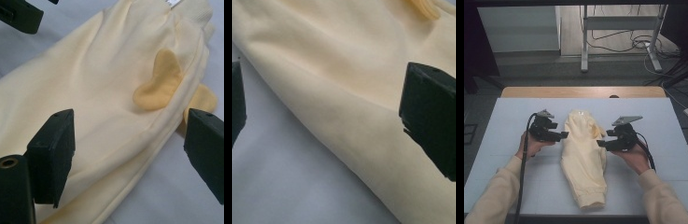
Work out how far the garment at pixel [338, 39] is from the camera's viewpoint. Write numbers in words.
Sixteen centimetres.

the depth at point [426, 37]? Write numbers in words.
Nineteen centimetres.

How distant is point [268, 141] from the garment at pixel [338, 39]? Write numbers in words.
Eight centimetres.

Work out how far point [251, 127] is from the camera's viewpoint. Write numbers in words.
Fifteen centimetres.

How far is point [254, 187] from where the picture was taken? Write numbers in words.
Thirteen centimetres.

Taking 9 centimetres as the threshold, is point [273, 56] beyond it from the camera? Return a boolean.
True

